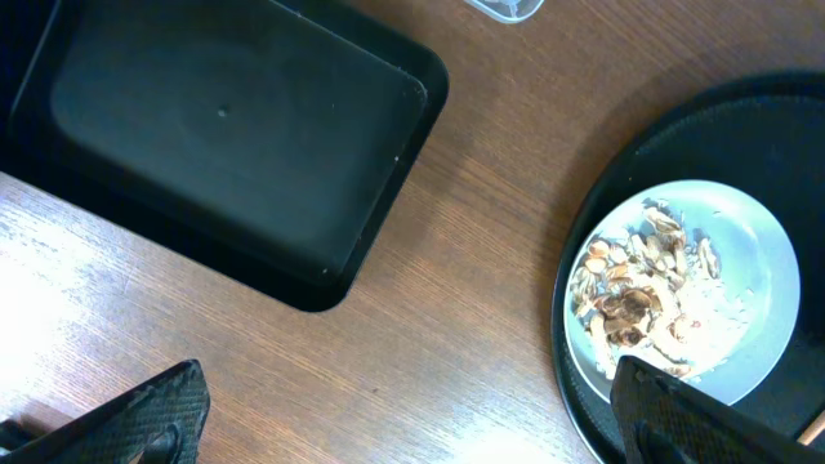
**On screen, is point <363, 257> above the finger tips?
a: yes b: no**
a

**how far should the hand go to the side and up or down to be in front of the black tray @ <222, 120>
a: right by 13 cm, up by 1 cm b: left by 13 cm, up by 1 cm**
b

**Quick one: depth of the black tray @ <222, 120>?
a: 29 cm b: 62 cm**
a

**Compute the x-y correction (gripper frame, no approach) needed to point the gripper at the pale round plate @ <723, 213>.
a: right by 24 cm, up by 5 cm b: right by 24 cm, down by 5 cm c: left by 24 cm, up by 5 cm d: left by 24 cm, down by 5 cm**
b

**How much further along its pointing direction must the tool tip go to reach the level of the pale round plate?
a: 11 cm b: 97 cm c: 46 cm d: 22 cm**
d

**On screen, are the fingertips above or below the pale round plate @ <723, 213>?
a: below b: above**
a

